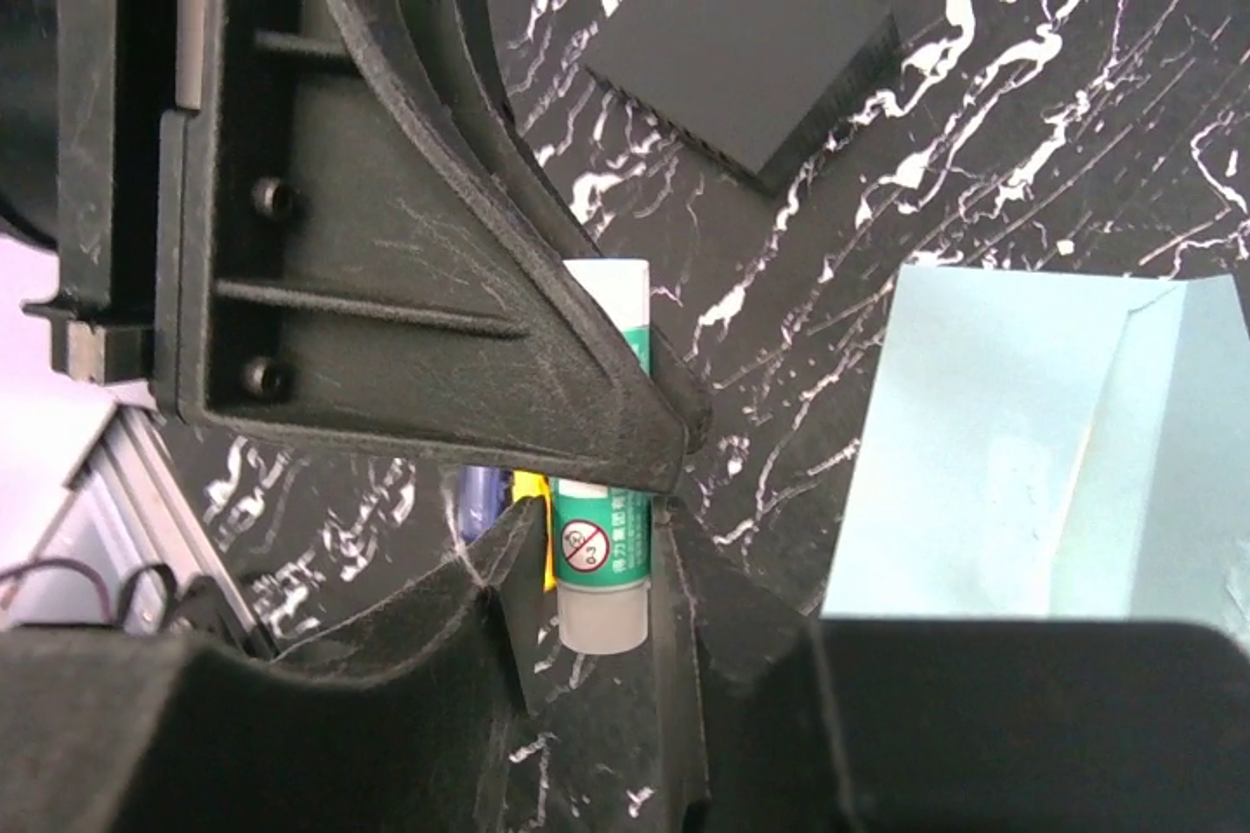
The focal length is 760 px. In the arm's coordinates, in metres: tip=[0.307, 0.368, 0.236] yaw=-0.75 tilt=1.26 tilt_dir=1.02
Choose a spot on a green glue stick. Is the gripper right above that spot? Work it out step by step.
Green glue stick: pixel (598, 516)
Going straight down, the gripper lands at: (593, 513)
Offset right in the image ≈ 0.006 m
Offset up in the image ≈ -0.003 m
Image right, in the arm's axes = (cos(yaw), sin(yaw)) = (cos(-0.75), sin(-0.75)) = (0.732, -0.682)
Image up, in the arm's axes = (-sin(yaw), cos(yaw)) = (0.682, 0.732)
Move = offset right · image right + offset up · image up = 0.006 · (0.732, -0.682) + (-0.003) · (0.682, 0.732) = (0.002, -0.006) m
Target = tip + move = (0.307, 0.368) + (0.002, -0.006) = (0.309, 0.362) m
Distance to move = √(0.002² + (-0.006)²) = 0.006 m
Lined up (within 0.02 m)? 0.006 < 0.02, so yes
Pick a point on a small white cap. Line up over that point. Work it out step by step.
Small white cap: pixel (603, 615)
Going straight down, the gripper lands at: (593, 513)
Offset right in the image ≈ 0.001 m
Offset up in the image ≈ -0.020 m
Image right, in the arm's axes = (cos(yaw), sin(yaw)) = (cos(-0.75), sin(-0.75)) = (0.732, -0.682)
Image up, in the arm's axes = (-sin(yaw), cos(yaw)) = (0.682, 0.732)
Move = offset right · image right + offset up · image up = 0.001 · (0.732, -0.682) + (-0.020) · (0.682, 0.732) = (-0.013, -0.015) m
Target = tip + move = (0.307, 0.368) + (-0.013, -0.015) = (0.294, 0.353) m
Distance to move = √((-0.013)² + (-0.015)²) = 0.01985 m
Lined up before the move (within 0.02 m)? 0.01985 < 0.02, so yes
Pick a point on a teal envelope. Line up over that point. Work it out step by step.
Teal envelope: pixel (1068, 493)
Going straight down, the gripper lands at: (593, 513)
Offset right in the image ≈ 0.084 m
Offset up in the image ≈ 0.037 m
Image right, in the arm's axes = (cos(yaw), sin(yaw)) = (cos(-0.75), sin(-0.75)) = (0.732, -0.682)
Image up, in the arm's axes = (-sin(yaw), cos(yaw)) = (0.682, 0.732)
Move = offset right · image right + offset up · image up = 0.084 · (0.732, -0.682) + 0.037 · (0.682, 0.732) = (0.087, -0.030) m
Target = tip + move = (0.307, 0.368) + (0.087, -0.030) = (0.394, 0.338) m
Distance to move = √(0.087² + (-0.030)²) = 0.092 m
Lined up before the move (within 0.02 m)? 0.092 ≥ 0.02, so no
